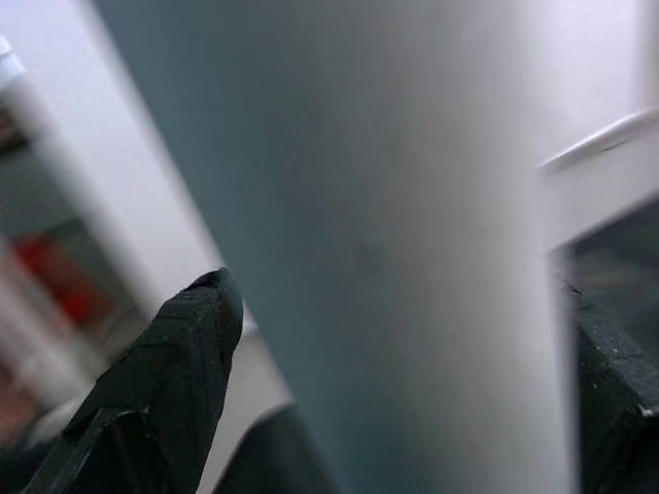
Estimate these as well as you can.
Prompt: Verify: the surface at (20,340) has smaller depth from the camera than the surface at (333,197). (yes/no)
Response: no

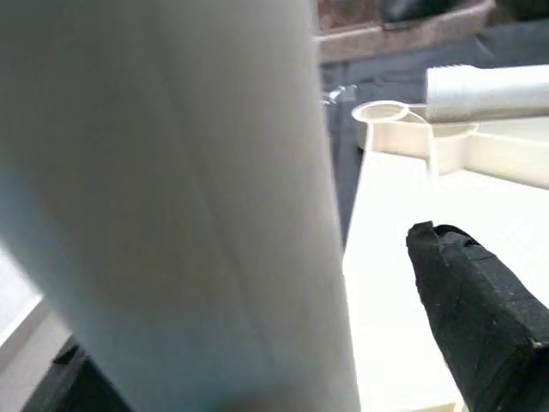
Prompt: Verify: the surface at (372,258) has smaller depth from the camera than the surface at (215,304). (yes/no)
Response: no

